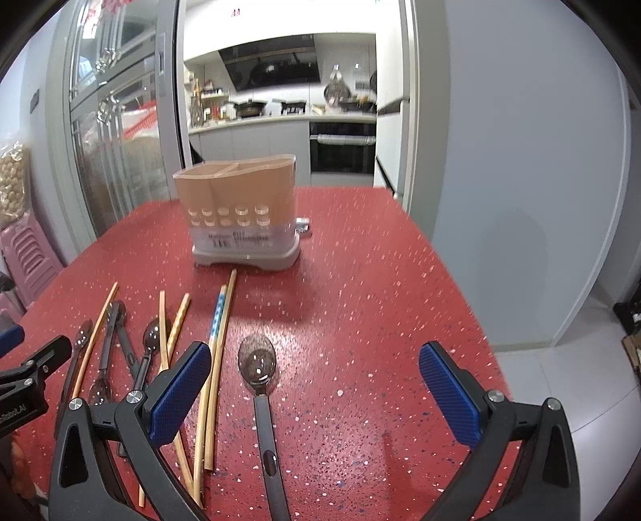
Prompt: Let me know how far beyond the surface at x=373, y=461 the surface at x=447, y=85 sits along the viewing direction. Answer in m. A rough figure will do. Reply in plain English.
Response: Depth difference is 0.21 m.

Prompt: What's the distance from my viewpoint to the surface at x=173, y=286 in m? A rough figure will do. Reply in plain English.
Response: It's about 0.28 m away.

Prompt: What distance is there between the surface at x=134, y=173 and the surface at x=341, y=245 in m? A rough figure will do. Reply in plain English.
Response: 0.84 m

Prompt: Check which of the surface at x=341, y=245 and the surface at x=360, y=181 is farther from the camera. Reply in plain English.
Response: the surface at x=360, y=181

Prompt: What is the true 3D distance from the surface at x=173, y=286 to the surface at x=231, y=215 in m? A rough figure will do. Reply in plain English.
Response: I get 0.12 m.

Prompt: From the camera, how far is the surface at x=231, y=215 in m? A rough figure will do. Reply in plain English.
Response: The camera is 0.27 m from the surface at x=231, y=215.

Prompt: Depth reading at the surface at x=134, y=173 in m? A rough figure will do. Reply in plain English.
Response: The surface at x=134, y=173 sits about 0.67 m away.

